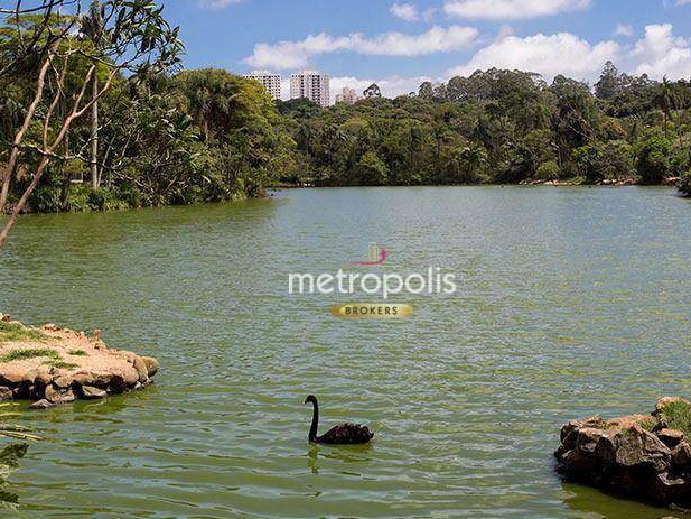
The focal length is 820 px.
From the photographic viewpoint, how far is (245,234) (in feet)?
110

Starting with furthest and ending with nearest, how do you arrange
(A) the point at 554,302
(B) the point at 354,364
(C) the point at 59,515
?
(A) the point at 554,302
(B) the point at 354,364
(C) the point at 59,515

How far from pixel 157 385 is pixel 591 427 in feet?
18.4

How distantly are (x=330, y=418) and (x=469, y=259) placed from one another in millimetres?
16025

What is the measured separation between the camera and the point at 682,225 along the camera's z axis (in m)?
32.9

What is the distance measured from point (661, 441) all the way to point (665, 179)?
241 feet

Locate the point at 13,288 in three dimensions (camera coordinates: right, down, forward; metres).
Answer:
(-7.61, 0.67, 18.78)

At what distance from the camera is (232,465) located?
310 inches

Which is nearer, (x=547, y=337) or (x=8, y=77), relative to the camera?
(x=8, y=77)

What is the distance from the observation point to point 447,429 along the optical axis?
8887 mm

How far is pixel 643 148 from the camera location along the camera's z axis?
7853 centimetres

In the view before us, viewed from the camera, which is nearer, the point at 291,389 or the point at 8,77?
the point at 8,77

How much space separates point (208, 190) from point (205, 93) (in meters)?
9.40

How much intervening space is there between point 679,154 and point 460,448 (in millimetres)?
71358

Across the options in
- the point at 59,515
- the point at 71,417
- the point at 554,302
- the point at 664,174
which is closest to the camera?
the point at 59,515

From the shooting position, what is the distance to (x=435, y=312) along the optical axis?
15.8m

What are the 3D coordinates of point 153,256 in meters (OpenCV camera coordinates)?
(-5.96, -0.10, 25.44)

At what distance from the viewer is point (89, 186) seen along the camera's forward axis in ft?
168

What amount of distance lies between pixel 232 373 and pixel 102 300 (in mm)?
6878

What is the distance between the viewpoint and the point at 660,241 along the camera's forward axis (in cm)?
2739

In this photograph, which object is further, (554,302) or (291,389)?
(554,302)

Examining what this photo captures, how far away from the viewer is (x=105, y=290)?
1849cm

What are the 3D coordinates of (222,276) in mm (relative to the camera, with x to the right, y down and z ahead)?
(-3167, 432, 21011)
